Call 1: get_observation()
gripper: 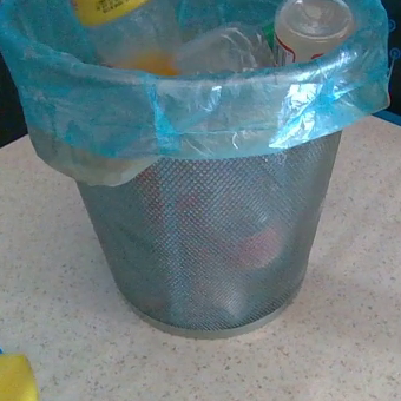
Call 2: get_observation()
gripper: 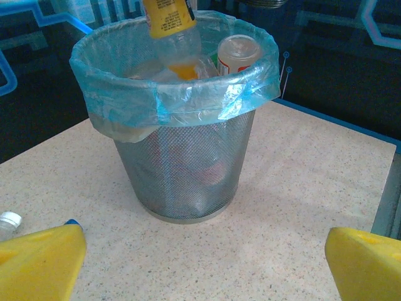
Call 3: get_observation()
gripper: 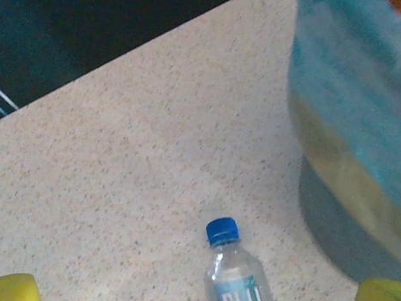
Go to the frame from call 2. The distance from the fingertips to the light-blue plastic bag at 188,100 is 6 inches.
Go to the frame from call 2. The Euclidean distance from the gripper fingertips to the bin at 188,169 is 9 inches.
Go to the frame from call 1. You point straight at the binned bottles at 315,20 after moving 2 inches right and 2 inches up.
